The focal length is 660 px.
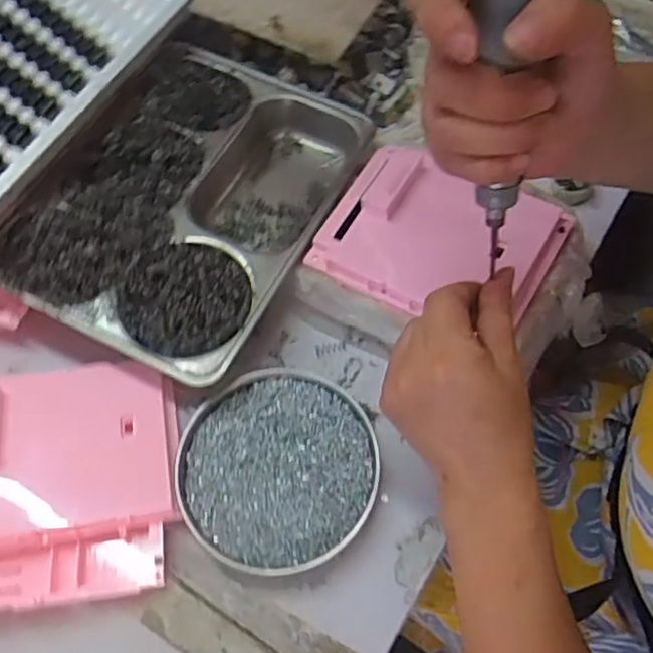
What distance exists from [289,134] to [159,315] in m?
0.226

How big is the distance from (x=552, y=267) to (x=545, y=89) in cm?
22.6

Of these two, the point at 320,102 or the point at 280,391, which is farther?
the point at 320,102

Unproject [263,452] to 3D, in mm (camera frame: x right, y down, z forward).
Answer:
(-44, 88, 461)

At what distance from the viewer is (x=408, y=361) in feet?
1.139

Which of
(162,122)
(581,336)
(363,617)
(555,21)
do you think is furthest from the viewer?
(162,122)

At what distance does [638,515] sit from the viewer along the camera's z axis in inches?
12.52

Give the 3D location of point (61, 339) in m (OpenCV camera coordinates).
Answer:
(-0.214, 0.010, 0.530)

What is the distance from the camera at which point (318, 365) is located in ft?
1.653

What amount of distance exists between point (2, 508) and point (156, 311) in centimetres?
16.2

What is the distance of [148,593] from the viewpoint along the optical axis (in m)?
0.423

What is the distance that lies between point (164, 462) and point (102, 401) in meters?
0.066

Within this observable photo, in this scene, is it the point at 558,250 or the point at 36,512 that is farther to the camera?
the point at 558,250

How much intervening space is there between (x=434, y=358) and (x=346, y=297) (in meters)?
0.167

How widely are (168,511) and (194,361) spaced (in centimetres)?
10.3

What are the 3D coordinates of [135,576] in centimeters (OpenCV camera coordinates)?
(-12.2, 15.9, 41.9)

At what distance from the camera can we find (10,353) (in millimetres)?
525

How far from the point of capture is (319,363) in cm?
50.4

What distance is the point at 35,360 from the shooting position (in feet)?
1.711

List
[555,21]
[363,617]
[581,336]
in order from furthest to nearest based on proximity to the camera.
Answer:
[581,336] → [363,617] → [555,21]

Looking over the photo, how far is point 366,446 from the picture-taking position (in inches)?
17.88

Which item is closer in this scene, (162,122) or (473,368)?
(473,368)

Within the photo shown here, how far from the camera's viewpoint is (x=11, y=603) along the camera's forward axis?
1.346 ft
